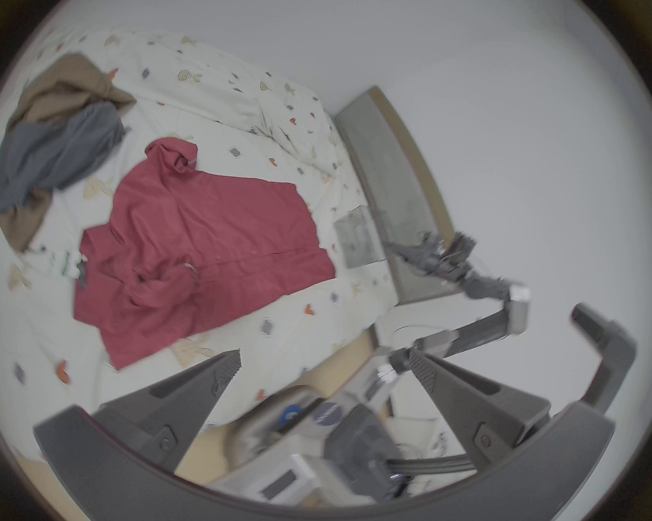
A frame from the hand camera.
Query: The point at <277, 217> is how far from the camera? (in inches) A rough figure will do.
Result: I'd estimate 21 inches.
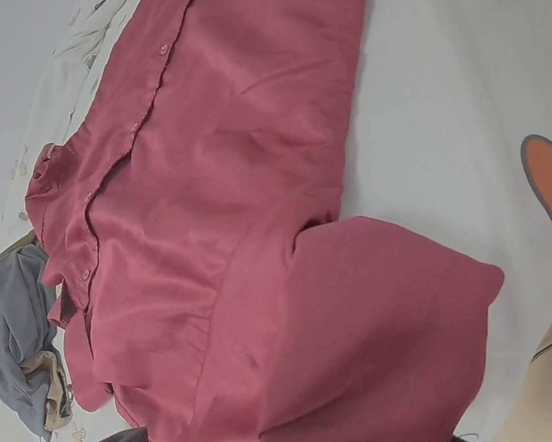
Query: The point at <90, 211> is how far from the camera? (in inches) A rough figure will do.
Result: I'd estimate 11 inches.
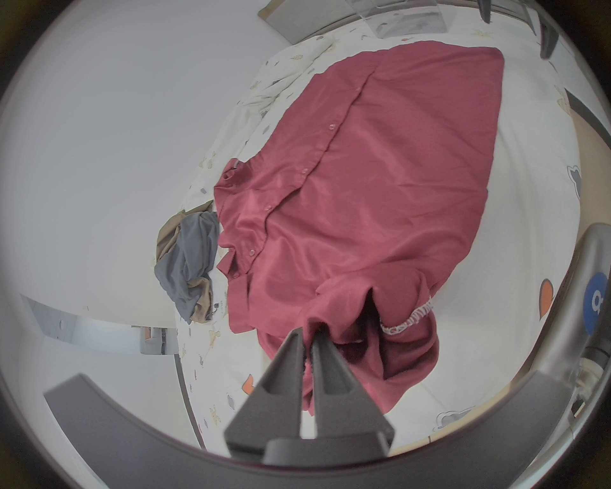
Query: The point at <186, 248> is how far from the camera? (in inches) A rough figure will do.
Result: I'd estimate 16 inches.
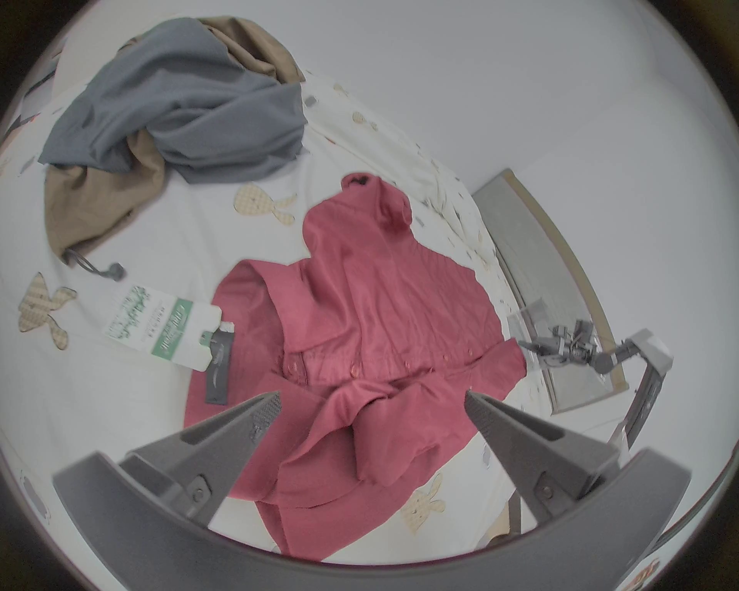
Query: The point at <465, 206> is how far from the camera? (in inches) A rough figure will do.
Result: I'd estimate 34 inches.
